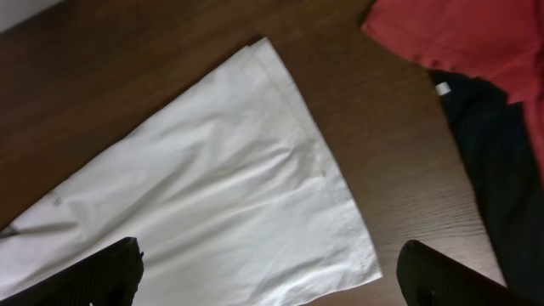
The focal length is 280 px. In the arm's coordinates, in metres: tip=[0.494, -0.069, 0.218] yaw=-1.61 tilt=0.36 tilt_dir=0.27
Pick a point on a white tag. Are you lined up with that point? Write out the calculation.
White tag: pixel (443, 87)
Spot straight below the gripper: (292, 166)
Error right in the image ≈ 0.157 m
Error up in the image ≈ 0.087 m
Image right, in the arm's axes = (cos(yaw), sin(yaw)) = (cos(-1.61), sin(-1.61)) = (-0.039, -0.999)
Image up, in the arm's axes = (-sin(yaw), cos(yaw)) = (0.999, -0.039)
Move = error right × image right + error up × image up = 0.157 × (-0.039, -0.999) + 0.087 × (0.999, -0.039) = (0.081, -0.160) m
New position = tip + move = (0.494, -0.069) + (0.081, -0.160) = (0.575, -0.229) m
Distance to move = √(0.081² + (-0.160)²) = 0.179 m
Lined up (within 0.02 m)? 0.179 ≥ 0.02, so no
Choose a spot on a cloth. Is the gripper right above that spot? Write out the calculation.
Cloth: pixel (488, 128)
Spot straight below the gripper: (292, 166)
Error right in the image ≈ 0.201 m
Error up in the image ≈ 0.045 m
Image right, in the arm's axes = (cos(yaw), sin(yaw)) = (cos(-1.61), sin(-1.61)) = (-0.039, -0.999)
Image up, in the arm's axes = (-sin(yaw), cos(yaw)) = (0.999, -0.039)
Move = error right × image right + error up × image up = 0.201 × (-0.039, -0.999) + 0.045 × (0.999, -0.039) = (0.037, -0.203) m
New position = tip + move = (0.494, -0.069) + (0.037, -0.203) = (0.531, -0.272) m
Distance to move = √(0.037² + (-0.203)²) = 0.206 m
Lined up (within 0.02 m)? 0.206 ≥ 0.02, so no
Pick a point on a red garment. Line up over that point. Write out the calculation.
Red garment: pixel (471, 37)
Spot straight below the gripper: (292, 166)
Error right in the image ≈ 0.175 m
Error up in the image ≈ 0.134 m
Image right, in the arm's axes = (cos(yaw), sin(yaw)) = (cos(-1.61), sin(-1.61)) = (-0.039, -0.999)
Image up, in the arm's axes = (-sin(yaw), cos(yaw)) = (0.999, -0.039)
Move = error right × image right + error up × image up = 0.175 × (-0.039, -0.999) + 0.134 × (0.999, -0.039) = (0.127, -0.180) m
New position = tip + move = (0.494, -0.069) + (0.127, -0.180) = (0.621, -0.249) m
Distance to move = √(0.127² + (-0.180)²) = 0.220 m
Lined up before the move (within 0.02 m)? 0.220 ≥ 0.02, so no
